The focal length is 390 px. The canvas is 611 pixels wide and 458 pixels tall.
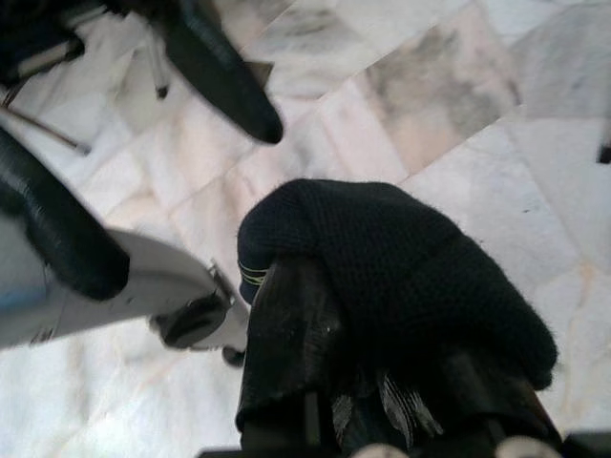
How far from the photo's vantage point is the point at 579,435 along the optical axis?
64 millimetres

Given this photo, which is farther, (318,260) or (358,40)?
(358,40)

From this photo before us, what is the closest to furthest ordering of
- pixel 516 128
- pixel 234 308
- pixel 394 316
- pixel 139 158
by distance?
pixel 394 316 < pixel 234 308 < pixel 516 128 < pixel 139 158

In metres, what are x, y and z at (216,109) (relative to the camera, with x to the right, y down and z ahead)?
(-0.036, -0.045, 0.154)

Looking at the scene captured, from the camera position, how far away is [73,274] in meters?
0.105

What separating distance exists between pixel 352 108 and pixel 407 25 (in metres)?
0.268

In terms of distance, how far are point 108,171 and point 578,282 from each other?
1074 millimetres

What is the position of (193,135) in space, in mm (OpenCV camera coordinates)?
(-285, -224, 982)

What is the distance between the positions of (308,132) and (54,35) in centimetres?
80.0

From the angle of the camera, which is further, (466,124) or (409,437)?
(466,124)

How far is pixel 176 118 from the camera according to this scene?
1.016 m

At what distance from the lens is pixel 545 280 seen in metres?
0.702

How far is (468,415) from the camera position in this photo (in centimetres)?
6.8

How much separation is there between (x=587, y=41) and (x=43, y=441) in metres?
1.470

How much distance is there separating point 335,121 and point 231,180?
27.9cm

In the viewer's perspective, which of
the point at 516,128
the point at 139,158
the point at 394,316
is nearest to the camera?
the point at 394,316

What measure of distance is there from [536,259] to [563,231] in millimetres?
76

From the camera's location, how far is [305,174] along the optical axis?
87.1 centimetres

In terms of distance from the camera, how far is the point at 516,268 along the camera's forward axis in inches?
28.28

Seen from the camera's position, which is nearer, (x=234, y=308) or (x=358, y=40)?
(x=234, y=308)

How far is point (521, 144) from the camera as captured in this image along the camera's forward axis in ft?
2.618

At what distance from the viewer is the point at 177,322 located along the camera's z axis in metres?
0.388

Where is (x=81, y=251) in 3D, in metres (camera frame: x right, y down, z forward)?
(-0.061, 0.008, 0.105)
